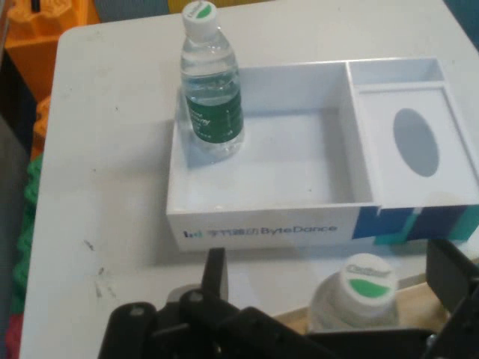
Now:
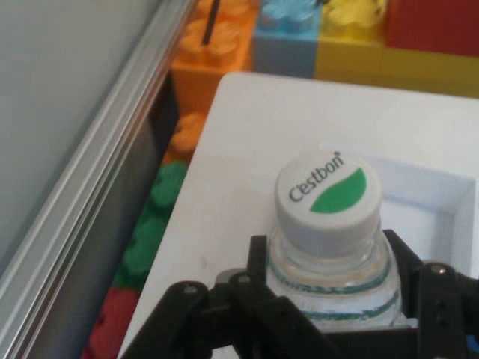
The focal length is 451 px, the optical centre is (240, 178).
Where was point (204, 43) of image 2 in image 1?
[35, 9]
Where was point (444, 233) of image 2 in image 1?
[334, 129]
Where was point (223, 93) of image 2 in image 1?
[65, 53]
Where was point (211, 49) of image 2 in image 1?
[45, 14]
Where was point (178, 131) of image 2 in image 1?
[39, 118]
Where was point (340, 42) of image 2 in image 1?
out of view
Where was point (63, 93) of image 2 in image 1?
out of view
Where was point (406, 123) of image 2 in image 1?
[270, 34]
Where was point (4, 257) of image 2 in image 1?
out of view
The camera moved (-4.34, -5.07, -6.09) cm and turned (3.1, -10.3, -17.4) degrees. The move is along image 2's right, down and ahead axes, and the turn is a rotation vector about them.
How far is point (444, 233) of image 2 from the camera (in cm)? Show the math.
In image 1: (334, 129)
Lens distortion: small
Without the rotation = (334, 129) rotated by (-3.1, 10.3, 17.4) degrees = (429, 196)
Disparity in y = 196 − 233 = -37 px
Pixels from centre = 196 − 178 = 18 px
Depth = (focal length × move down − pixels from centre × move ahead) ÷ disparity = (451 × (-5.07) − 18 × (-6.09)) ÷ (-37) = (-2286.57 − (-109.62)) ÷ (-37) = -2176.95 ÷ (-37) = 58.8 cm
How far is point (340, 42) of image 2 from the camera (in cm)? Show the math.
In image 1: out of view, so can't triangulate
Depth ≈ 100.4 cm
